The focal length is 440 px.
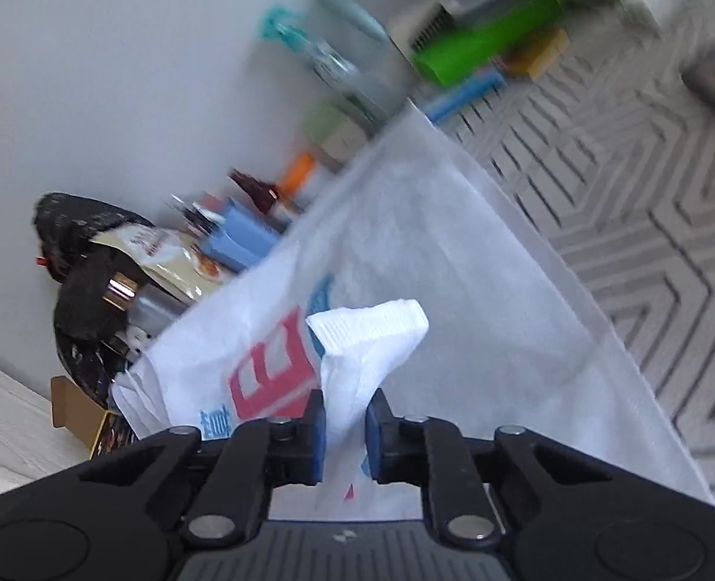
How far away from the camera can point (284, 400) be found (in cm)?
30.7

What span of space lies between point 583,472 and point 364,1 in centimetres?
54.8

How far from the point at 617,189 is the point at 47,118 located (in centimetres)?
74.4

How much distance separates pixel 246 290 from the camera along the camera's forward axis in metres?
0.413

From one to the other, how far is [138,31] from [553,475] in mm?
644

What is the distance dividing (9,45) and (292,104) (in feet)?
1.590

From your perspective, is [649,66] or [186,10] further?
[186,10]

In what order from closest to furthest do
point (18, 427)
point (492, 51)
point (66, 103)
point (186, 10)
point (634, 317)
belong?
point (634, 317) → point (492, 51) → point (186, 10) → point (66, 103) → point (18, 427)

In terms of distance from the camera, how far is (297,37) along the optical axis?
46.8cm

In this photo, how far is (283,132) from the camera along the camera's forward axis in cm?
58.0

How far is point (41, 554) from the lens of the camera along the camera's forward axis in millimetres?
40

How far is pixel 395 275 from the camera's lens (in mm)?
275

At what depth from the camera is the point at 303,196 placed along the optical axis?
578mm

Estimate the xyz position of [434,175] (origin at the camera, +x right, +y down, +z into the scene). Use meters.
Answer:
(0.051, -0.076, 0.284)

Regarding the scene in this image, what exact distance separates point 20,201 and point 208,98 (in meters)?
0.432

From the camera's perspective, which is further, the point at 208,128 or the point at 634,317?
the point at 208,128

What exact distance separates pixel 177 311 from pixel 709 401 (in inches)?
20.69

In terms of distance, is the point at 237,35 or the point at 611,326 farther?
the point at 237,35

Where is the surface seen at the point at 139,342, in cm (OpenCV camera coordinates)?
(-30.9, 7.4, 57.5)

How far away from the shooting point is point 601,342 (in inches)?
7.14

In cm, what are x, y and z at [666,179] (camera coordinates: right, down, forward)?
(16.6, -5.9, 18.9)

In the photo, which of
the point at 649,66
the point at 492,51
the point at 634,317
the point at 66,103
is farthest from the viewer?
the point at 66,103

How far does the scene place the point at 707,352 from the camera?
5.32 inches
